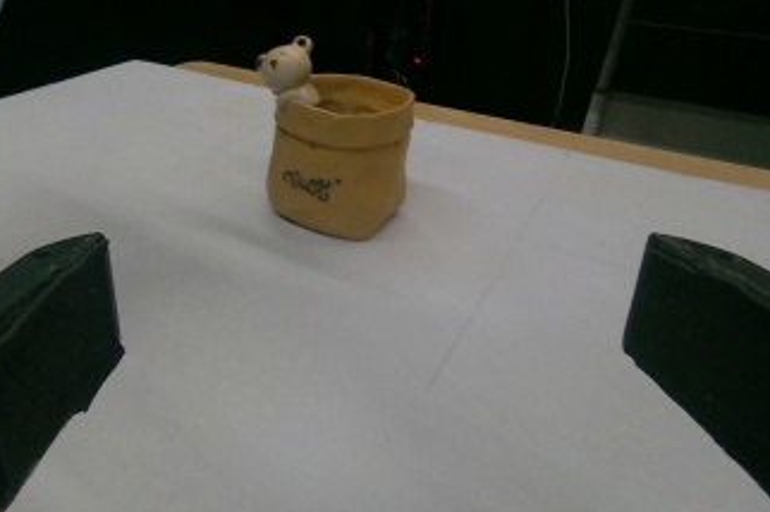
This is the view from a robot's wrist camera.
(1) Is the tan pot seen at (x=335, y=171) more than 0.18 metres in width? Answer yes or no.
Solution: no
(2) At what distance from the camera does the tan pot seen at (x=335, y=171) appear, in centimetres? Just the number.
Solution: 28.1
